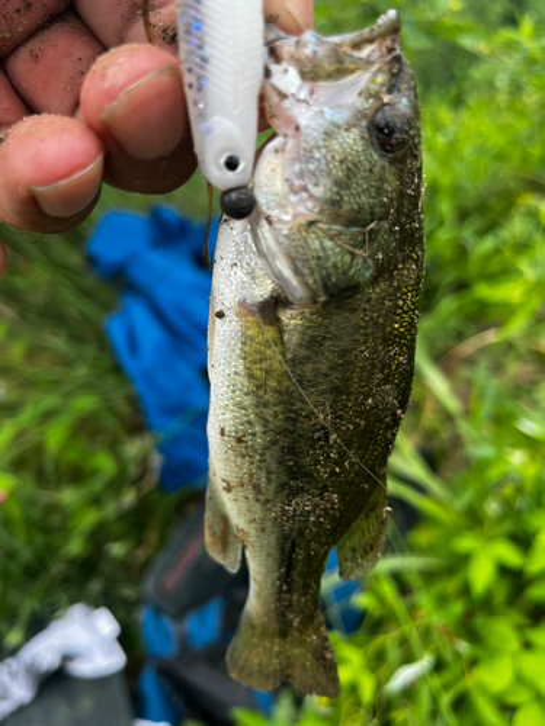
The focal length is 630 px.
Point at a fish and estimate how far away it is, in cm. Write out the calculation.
Position in the image: (316, 341)
Edge pixels: (269, 690), (350, 34)
Apparent size = √((350 − 269)² + (690 − 34)²) = 661 px
Physical size ≈ 15.0 cm
Depth = focal length × physical size / apparent size = 630 × 15.0 / 661 = 14.3 cm
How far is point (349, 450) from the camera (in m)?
0.148
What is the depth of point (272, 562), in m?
0.164
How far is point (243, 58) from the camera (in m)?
0.118
